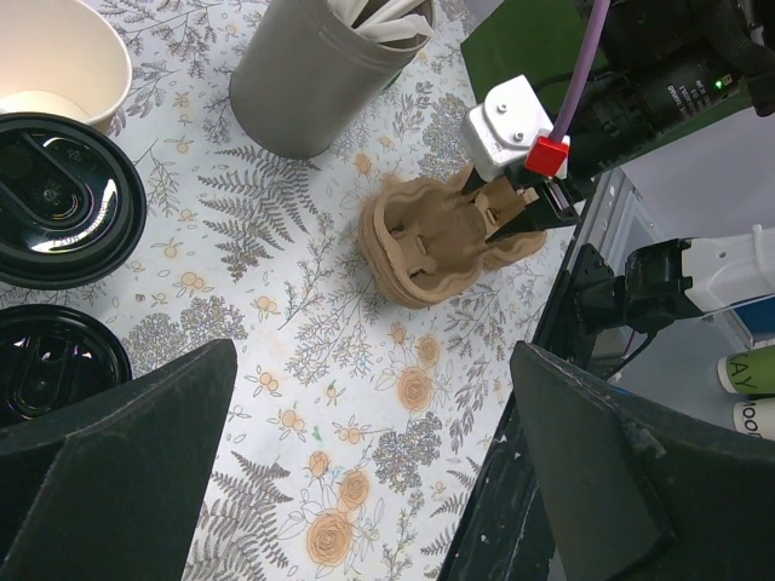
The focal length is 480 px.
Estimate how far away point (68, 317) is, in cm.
25.6
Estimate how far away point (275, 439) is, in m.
0.365
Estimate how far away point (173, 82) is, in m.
0.386
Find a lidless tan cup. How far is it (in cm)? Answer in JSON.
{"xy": [65, 65], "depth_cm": 29.1}
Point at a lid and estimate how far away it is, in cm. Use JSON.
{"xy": [70, 188], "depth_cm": 23.3}
